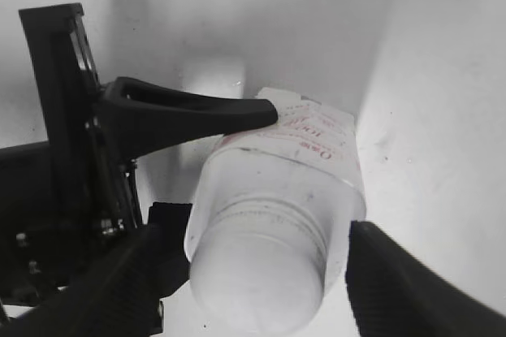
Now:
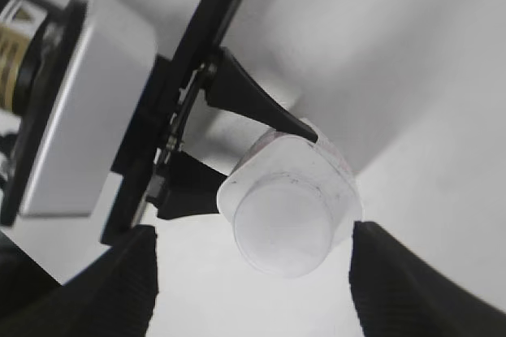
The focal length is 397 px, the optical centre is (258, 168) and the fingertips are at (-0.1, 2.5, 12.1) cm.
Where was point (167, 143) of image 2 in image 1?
[102, 230]
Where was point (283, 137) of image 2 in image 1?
[211, 157]
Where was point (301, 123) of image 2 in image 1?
[252, 106]
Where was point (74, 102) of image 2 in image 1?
out of view
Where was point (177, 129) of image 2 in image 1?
[106, 209]
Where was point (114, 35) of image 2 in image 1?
out of view
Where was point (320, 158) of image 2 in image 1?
[266, 159]
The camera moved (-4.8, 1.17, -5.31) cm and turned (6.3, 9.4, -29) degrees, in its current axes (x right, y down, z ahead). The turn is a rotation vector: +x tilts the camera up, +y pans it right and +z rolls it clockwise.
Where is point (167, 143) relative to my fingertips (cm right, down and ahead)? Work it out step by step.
Same point in image 1: (102, 230)
Lens distortion: small
Corrected for the turn = (102, 230) rotated by (-6.3, -9.4, 29) degrees = (-3, 171)
Disparity in x = -3 - 167 = -170 px
Pixels from centre = -3 - 258 = -261 px
Depth = (focal length * move right - pixels from centre * move ahead) / disparity = (397 * (-4.8) - (-261) * (-5.31)) / (-170) = (-1905.6 - 1385.91) / (-170) = -3291.51 / (-170) = 19.4 cm
Right of the camera = (x - centre x) * depth / focal length = (167 - 258) * 19.4 / 397 = -4.4 cm
Down from the camera = (y - centre y) * depth / focal length = (143 - 168) * 19.4 / 397 = -1.2 cm
Offset = (right, down, depth) - fingertips = (-4.4, -1.2, 19.4) - (-0.1, 2.5, 12.1) = (-4.3, -3.7, 7.3) cm
Between the fingers? no
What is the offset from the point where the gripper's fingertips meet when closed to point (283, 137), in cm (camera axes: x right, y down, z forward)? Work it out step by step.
Same point in image 1: (211, 157)
Lens distortion: small
Corrected for the turn = (211, 157) rotated by (-6.3, -9.4, 29) degrees = (147, 161)
Disparity in x = 147 - 283 = -136 px
Pixels from centre = 147 - 258 = -111 px
Depth = (focal length * move right - pixels from centre * move ahead) / disparity = (397 * (-4.8) - (-111) * (-5.31)) / (-136) = (-1905.6 - 589.41) / (-136) = -2495.01 / (-136) = 18.3 cm
Right of the camera = (x - centre x) * depth / focal length = (283 - 258) * 18.3 / 397 = 1.2 cm
Down from the camera = (y - centre y) * depth / focal length = (137 - 168) * 18.3 / 397 = -1.4 cm
Offset = (right, down, depth) - fingertips = (1.2, -1.4, 18.3) - (-0.1, 2.5, 12.1) = (1.3, -3.9, 6.2) cm
Between the fingers? no
